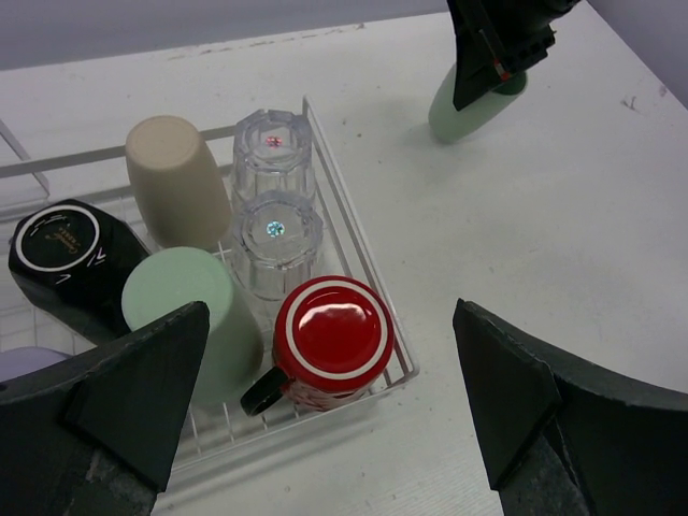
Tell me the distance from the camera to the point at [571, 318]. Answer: 0.458 m
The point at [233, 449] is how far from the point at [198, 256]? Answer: 0.200 m
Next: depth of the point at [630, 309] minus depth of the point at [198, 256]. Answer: 0.232 m
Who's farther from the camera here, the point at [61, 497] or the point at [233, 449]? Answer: the point at [233, 449]
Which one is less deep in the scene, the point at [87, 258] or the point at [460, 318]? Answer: the point at [460, 318]
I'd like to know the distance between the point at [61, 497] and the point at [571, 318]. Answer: 0.483 m
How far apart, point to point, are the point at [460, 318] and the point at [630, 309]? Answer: 0.441 m
